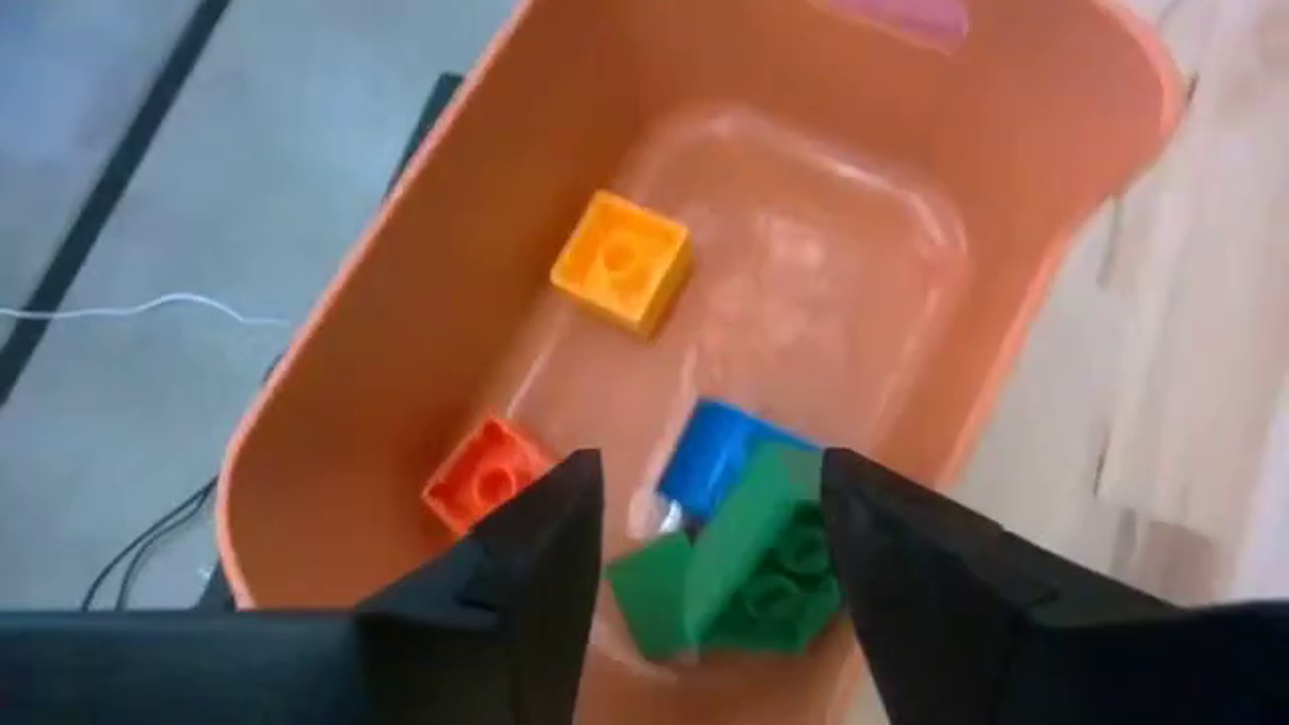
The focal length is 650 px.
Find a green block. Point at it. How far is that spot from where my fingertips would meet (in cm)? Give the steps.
Where the fingertips would meet: pixel (711, 482), depth ≈ 11.0 cm
Green block: pixel (647, 574), depth ≈ 18.1 cm
Ahead = object depth − fingertip depth = 18.1 − 11.0 = 7.1 cm
Right of the fingertips ≈ -1.1 cm
Down from the fingertips ≈ 3.8 cm
Straight-line distance = √(ahead² + right² + down²) = √(7.1² + (-1.1)² + 3.8²) = 8.1 cm
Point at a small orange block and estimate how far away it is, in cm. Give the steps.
Position in the image: (625, 260)
Opposite edges: (596, 311), (653, 211)
Size in pixels = √((653 − 596)² + (311 − 211)²) = 115 px
True size ≈ 3.5 cm
Distance from the camera = focal length × true size / size in pixels = 650 × 3.5 / 115 = 19.8 cm
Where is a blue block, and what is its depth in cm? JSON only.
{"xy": [722, 436], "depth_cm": 18.6}
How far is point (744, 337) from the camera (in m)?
0.209
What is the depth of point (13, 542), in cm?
114.8
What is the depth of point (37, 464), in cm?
117.6
